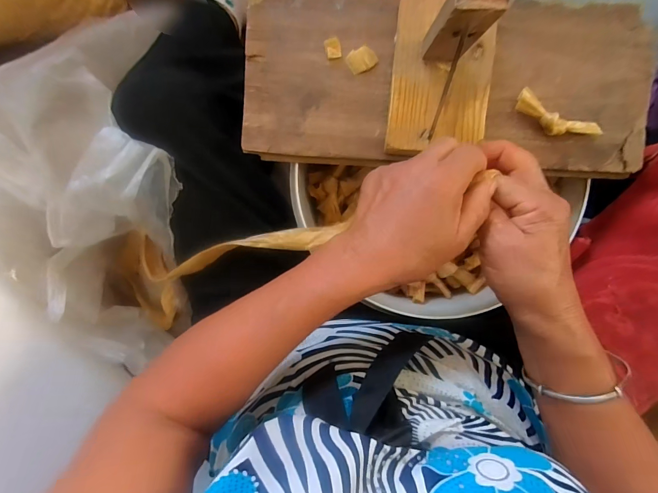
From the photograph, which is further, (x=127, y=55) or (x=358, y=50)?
(x=127, y=55)

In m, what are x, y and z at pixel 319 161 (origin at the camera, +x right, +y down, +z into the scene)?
(-0.009, -0.087, 0.360)

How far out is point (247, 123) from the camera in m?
0.35

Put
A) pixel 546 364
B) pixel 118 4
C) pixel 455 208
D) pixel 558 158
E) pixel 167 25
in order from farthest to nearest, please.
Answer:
pixel 118 4
pixel 167 25
pixel 558 158
pixel 546 364
pixel 455 208

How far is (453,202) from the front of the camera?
0.23 m

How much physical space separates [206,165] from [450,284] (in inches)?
12.42

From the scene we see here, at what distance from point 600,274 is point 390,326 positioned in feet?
0.71

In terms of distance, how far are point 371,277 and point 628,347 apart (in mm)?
275

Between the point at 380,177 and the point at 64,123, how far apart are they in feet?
1.08

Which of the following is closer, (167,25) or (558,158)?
(558,158)

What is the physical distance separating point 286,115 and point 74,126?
220mm

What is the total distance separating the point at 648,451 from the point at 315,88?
38.5cm

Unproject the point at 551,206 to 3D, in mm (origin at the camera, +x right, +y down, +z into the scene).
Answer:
(154, -28, 243)

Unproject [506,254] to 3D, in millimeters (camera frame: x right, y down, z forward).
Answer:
(122, 5, 242)

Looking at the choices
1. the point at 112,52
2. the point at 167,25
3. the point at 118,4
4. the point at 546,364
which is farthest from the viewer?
the point at 118,4

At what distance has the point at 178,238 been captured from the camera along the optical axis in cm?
37.1

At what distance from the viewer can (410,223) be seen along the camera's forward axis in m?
0.23

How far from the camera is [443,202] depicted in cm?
23.3

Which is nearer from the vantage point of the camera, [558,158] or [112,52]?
[558,158]

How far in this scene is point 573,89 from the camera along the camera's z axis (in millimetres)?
334

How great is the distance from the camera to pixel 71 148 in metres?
0.36

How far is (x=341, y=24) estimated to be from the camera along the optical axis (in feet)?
1.13

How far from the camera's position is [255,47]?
34.5 cm
